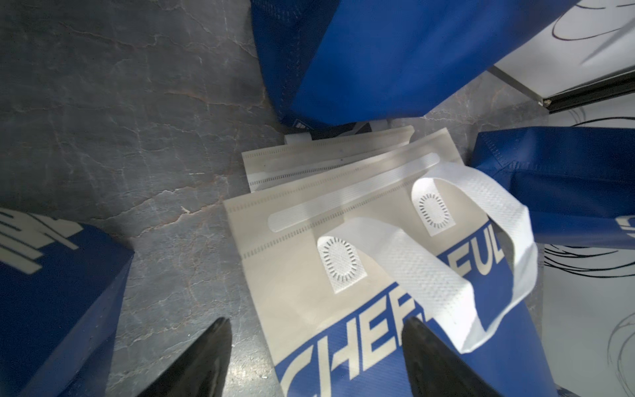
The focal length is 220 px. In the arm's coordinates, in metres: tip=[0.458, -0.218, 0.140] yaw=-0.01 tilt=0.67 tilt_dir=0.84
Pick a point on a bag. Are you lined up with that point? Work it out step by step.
Bag: at (565, 170)
Spot straight below the gripper: (290, 300)
Error right in the picture ≈ 0.343 m
Error up in the picture ≈ 0.087 m
Picture right, in the arm's axes = (cos(yaw), sin(yaw)) = (cos(-0.01), sin(-0.01)) = (1.000, -0.010)
Picture up, in the arm's axes = (-sin(yaw), cos(yaw)) = (0.010, 1.000)
Move = error right * picture right + error up * picture up = 0.343 * (1.000, -0.010) + 0.087 * (0.010, 1.000) = (0.344, 0.084) m
Target = tip + move = (0.458, -0.218) + (0.344, 0.084) = (0.802, -0.134) m
Distance to move = sqrt(0.344^2 + 0.084^2) = 0.354 m
Lined up (within 0.02 m)? 0.354 >= 0.02, so no
